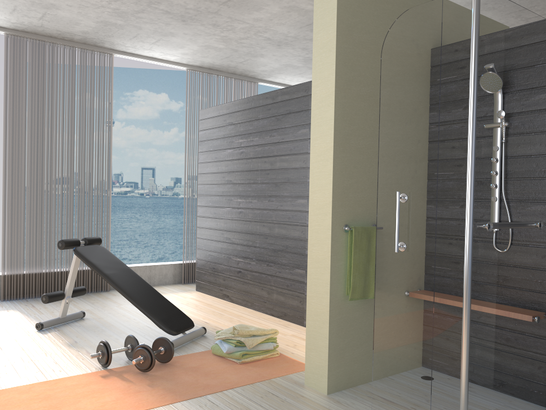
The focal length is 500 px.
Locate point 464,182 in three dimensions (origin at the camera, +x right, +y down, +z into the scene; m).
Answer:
(0.85, -0.10, 2.20)

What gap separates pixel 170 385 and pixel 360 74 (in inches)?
84.5

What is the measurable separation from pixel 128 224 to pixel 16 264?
29980 mm

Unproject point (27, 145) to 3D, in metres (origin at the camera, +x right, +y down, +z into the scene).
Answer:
(-2.55, -0.62, 5.24)

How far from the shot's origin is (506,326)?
2.38m

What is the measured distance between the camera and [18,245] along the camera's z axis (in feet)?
17.1

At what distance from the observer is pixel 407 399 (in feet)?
7.97

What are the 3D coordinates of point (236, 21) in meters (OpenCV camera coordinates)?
(-0.34, -1.72, 4.69)

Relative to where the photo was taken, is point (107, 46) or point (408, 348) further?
point (107, 46)

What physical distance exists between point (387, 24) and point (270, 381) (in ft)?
7.56

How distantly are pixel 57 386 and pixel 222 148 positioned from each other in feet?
10.4

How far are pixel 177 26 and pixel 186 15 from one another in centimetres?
34

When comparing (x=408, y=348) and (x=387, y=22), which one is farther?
(x=387, y=22)

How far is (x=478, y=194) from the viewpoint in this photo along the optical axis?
7.23ft

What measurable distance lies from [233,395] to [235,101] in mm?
3291

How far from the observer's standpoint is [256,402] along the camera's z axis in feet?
8.95

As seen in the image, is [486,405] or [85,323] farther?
[85,323]

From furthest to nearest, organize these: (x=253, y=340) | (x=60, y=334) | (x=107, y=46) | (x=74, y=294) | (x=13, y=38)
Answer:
1. (x=107, y=46)
2. (x=13, y=38)
3. (x=74, y=294)
4. (x=60, y=334)
5. (x=253, y=340)

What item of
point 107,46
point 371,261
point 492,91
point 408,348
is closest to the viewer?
point 492,91

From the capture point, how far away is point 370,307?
305cm

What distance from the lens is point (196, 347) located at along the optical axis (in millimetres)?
3702

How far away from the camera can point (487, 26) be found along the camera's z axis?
221cm

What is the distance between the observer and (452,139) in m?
2.25
